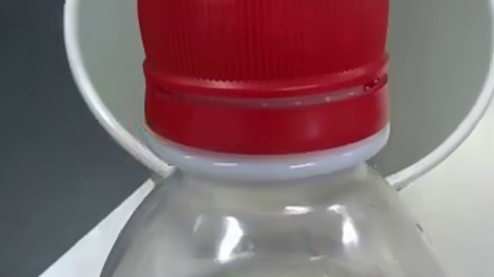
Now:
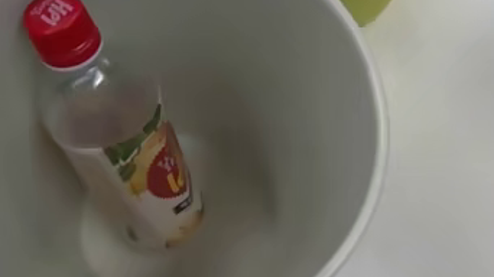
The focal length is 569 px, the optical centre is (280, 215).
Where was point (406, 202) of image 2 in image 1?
out of view
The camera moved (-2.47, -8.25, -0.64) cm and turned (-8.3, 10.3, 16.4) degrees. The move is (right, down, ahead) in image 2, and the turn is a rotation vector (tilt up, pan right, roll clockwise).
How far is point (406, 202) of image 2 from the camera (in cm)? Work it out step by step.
In image 1: out of view, so can't triangulate
Estimated depth ≈ 50.7 cm
